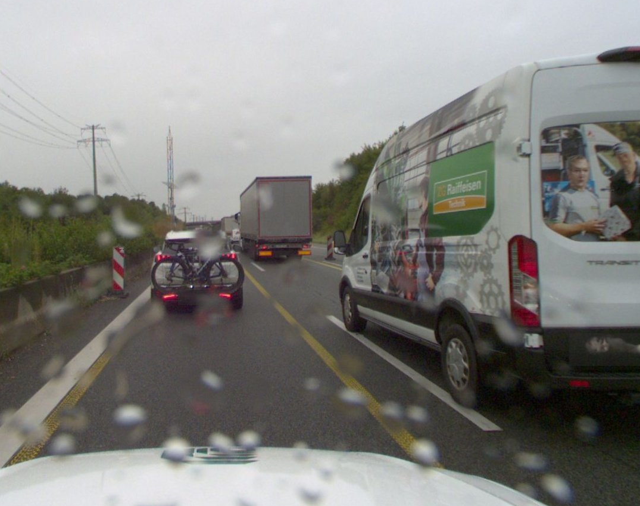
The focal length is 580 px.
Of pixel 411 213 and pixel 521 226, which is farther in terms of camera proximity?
pixel 411 213

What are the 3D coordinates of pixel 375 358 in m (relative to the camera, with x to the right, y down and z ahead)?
(0.56, 1.20, 7.05)

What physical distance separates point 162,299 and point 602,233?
718 centimetres

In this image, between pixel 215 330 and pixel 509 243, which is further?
pixel 215 330

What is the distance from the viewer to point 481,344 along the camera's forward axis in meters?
5.01

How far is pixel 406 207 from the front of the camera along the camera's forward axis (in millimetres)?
6459

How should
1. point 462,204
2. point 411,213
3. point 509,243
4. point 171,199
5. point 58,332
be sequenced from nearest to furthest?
1. point 509,243
2. point 462,204
3. point 411,213
4. point 58,332
5. point 171,199

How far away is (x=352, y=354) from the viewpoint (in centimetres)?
729

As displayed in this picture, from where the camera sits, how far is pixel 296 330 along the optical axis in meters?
8.86

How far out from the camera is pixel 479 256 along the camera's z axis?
16.2ft

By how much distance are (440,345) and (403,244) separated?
3.98ft

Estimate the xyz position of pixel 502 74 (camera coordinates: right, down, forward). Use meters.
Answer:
(1.34, -1.35, 4.76)

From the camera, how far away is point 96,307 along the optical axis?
11.2m

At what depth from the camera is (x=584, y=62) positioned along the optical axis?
4.29 m

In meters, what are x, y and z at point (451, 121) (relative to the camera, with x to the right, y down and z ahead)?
(1.12, -1.18, 5.51)

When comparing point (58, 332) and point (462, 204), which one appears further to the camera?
point (58, 332)

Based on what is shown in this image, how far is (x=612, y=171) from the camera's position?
4.24m

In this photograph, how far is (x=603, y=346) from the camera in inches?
164

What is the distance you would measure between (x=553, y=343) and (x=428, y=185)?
220 cm

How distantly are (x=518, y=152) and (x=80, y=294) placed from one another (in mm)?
8619

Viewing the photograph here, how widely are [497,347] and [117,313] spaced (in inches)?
302

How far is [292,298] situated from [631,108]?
954 centimetres

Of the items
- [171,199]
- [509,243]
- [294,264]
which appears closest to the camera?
[509,243]
